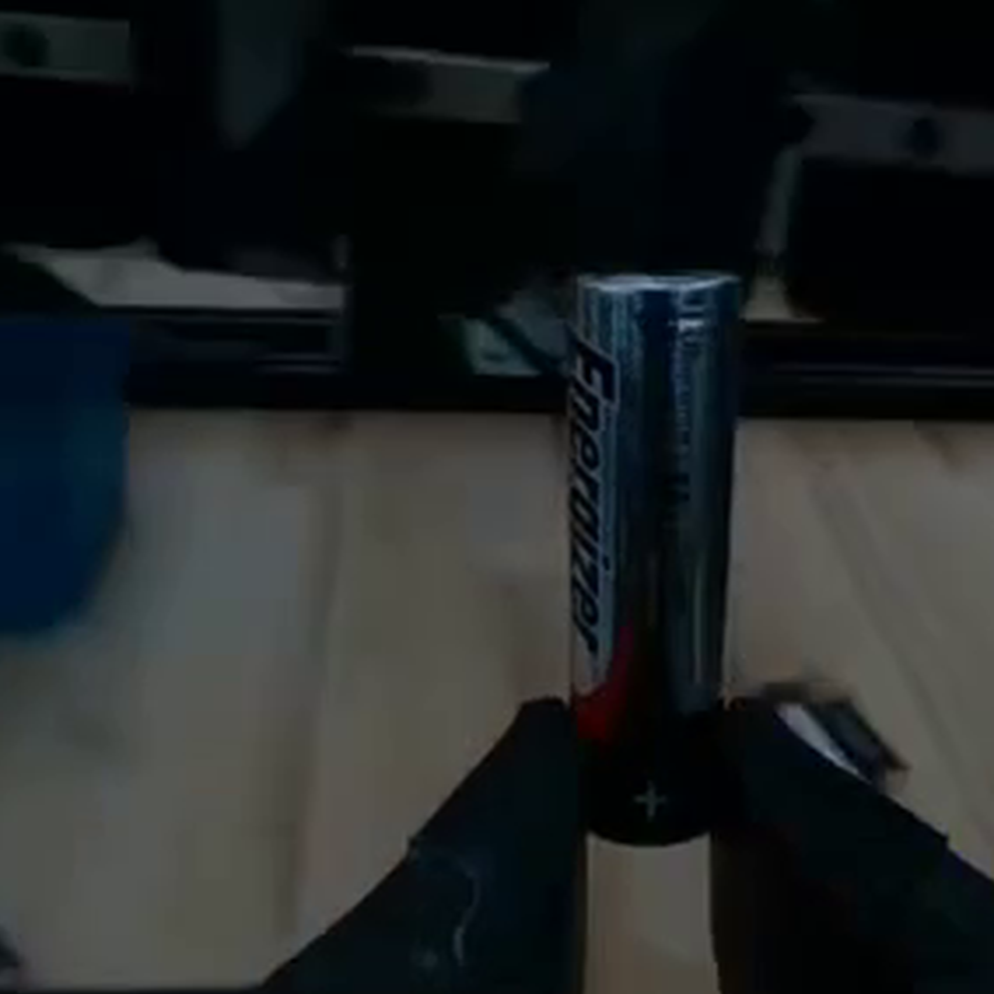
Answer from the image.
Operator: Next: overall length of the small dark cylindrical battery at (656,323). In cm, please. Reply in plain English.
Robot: About 4.7 centimeters, I think.
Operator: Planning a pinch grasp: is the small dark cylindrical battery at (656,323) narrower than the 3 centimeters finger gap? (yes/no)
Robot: Yes.
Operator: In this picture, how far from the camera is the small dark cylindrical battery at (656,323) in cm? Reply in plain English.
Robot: It's roughly 8.7 centimeters from the lens.
